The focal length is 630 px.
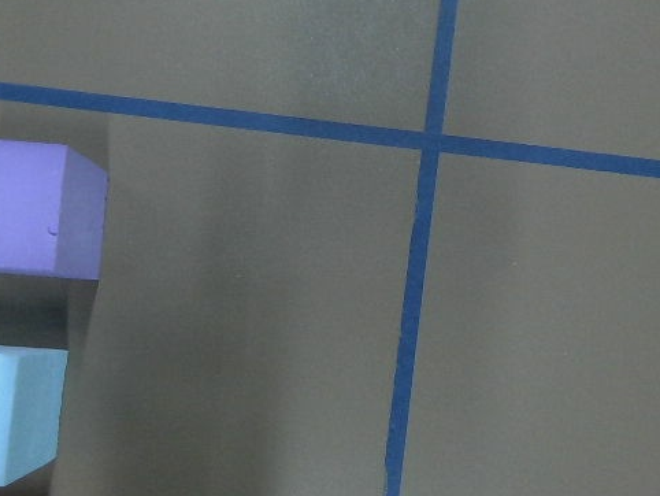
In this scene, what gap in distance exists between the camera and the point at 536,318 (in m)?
0.35

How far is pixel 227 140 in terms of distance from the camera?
358mm

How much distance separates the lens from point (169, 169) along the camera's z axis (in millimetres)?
355

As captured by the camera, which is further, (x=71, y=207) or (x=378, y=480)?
(x=378, y=480)

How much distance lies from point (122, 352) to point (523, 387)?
0.22m

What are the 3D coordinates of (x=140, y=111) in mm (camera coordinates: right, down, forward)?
(-107, -77, 358)

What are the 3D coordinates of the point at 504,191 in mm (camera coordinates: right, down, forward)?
(98, -32, 360)

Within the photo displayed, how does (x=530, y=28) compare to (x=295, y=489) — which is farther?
(x=530, y=28)

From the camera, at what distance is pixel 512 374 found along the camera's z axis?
34.9 cm

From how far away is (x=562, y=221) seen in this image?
35.9cm

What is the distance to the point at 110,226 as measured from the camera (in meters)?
0.35

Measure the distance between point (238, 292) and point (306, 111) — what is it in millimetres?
109

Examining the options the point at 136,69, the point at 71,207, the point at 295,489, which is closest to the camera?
the point at 71,207

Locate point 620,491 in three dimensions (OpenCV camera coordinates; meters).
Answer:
(0.159, 0.133, 0.345)

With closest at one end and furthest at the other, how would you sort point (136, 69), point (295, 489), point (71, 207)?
point (71, 207) < point (295, 489) < point (136, 69)

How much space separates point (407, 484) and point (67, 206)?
22.8 cm

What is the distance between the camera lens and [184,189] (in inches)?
13.93

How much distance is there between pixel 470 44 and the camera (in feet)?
1.21

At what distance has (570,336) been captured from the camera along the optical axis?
353 millimetres

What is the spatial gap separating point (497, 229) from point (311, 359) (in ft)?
0.42

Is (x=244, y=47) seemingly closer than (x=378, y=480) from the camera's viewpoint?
No

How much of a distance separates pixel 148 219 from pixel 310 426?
146 mm

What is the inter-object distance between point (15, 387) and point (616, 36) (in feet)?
1.20
